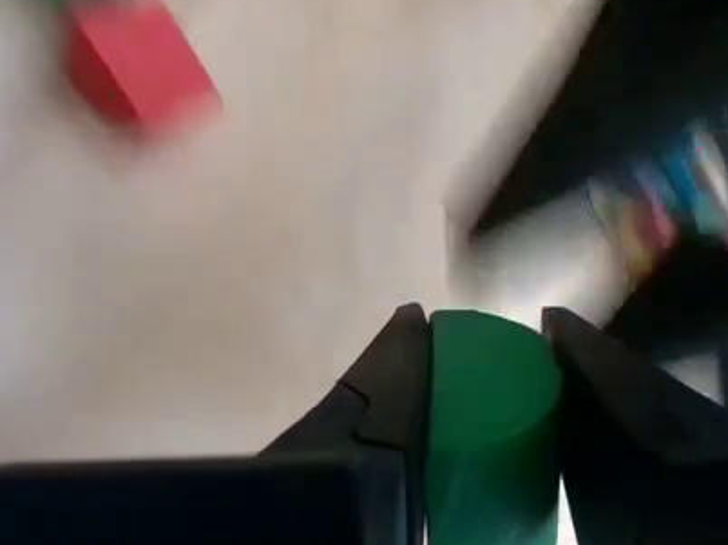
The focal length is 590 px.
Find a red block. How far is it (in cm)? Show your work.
Position in the image: (136, 73)
Endpoints: (76, 91), (180, 29)
Span in the image = sqrt((180 - 76)^2 + (91 - 29)^2) = 121 px
True span: about 3.5 cm
Depth = focal length * true span / span in the image = 590 * 3.5 / 121 = 17.1 cm
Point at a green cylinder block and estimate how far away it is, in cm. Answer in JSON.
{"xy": [489, 471], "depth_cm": 7.5}
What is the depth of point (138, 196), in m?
0.181
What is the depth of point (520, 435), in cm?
7.5
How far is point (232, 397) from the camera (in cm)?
19.1
